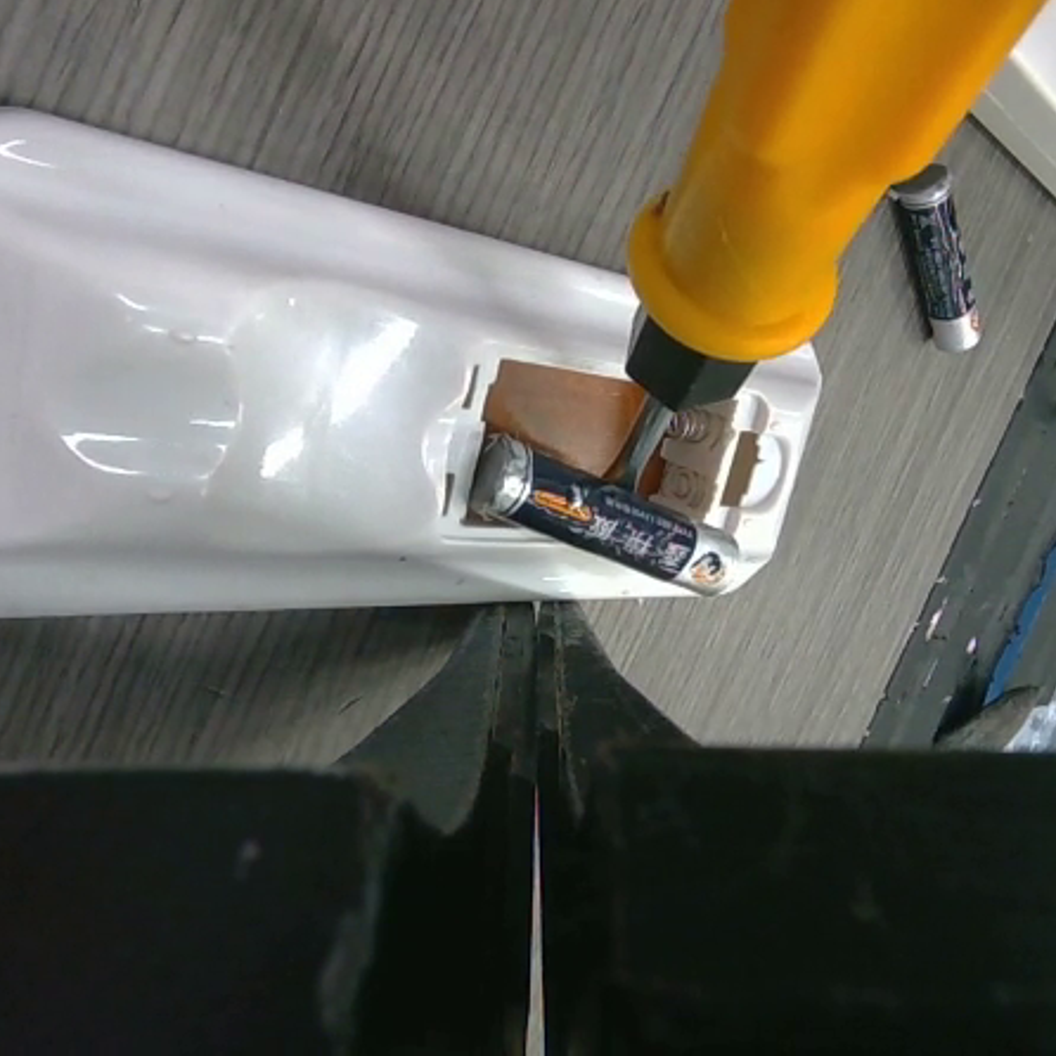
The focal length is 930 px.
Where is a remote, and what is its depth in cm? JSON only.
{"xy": [174, 368], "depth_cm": 9.4}
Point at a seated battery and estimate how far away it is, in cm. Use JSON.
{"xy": [612, 522], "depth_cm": 12.3}
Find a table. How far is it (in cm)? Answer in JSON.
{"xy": [266, 41], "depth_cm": 10.5}
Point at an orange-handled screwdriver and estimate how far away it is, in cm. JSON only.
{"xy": [836, 133], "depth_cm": 5.9}
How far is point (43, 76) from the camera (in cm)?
9.3
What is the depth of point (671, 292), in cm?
7.7
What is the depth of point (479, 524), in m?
0.121
